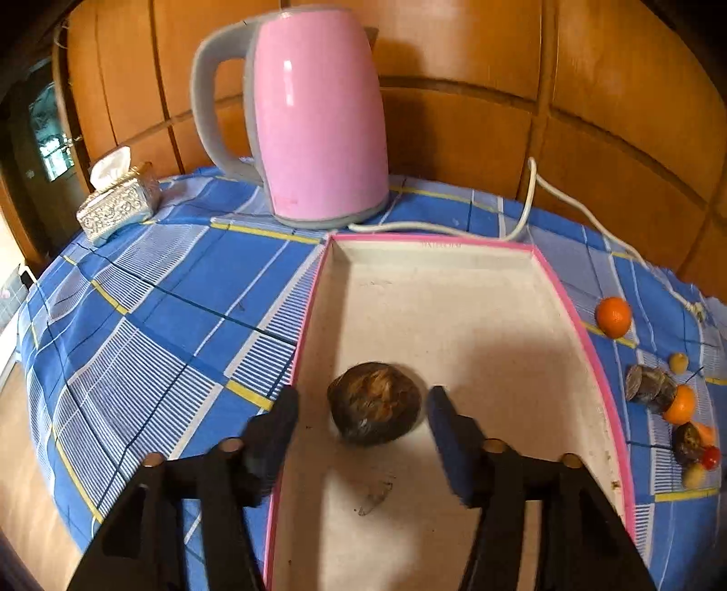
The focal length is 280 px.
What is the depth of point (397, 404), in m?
0.130
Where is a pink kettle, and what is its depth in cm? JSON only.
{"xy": [314, 118], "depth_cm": 19.8}
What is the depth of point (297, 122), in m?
0.199
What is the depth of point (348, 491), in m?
0.123
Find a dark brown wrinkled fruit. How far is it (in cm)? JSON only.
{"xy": [373, 403], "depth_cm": 12.8}
